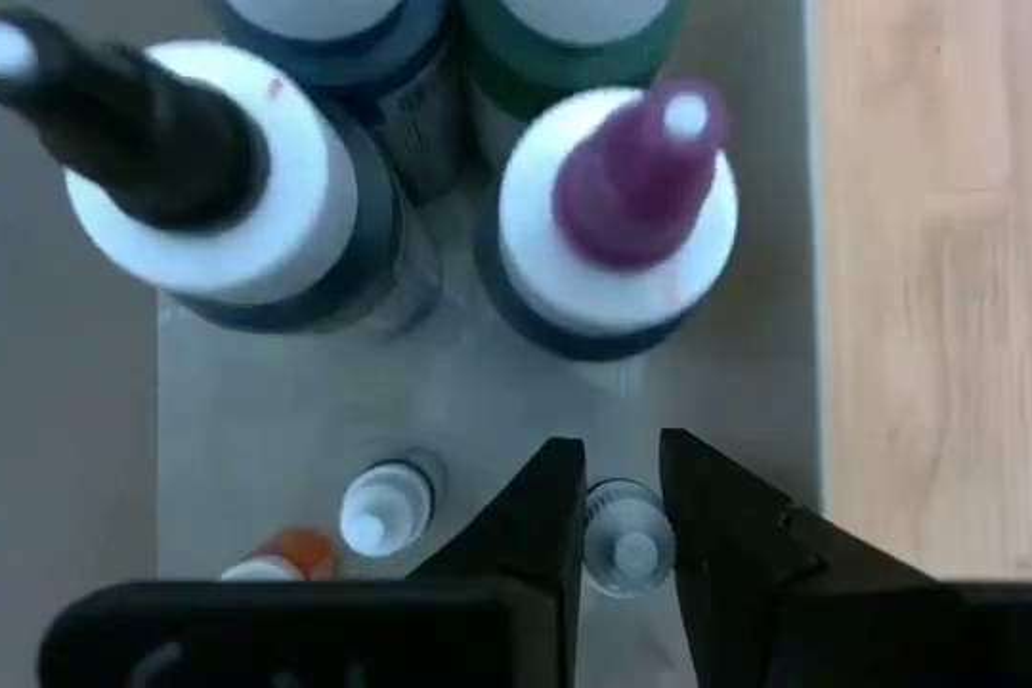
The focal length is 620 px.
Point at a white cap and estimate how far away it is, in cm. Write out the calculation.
Pixel: (387, 503)
Opposite edges: (387, 463), (387, 555)
Span in pixels = 555 - 463 = 92 px
True span: about 2.0 cm
Distance = focal length * true span / span in pixels = 620 * 2.0 / 92 = 13.5 cm
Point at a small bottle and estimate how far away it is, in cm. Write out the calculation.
Pixel: (627, 532)
Opposite edges: (630, 482), (630, 597)
Span in pixels = 597 - 482 = 115 px
True span: about 1.7 cm
Distance = focal length * true span / span in pixels = 620 * 1.7 / 115 = 9.2 cm
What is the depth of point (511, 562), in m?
0.062
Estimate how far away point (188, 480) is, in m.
0.153
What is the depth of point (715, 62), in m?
0.172
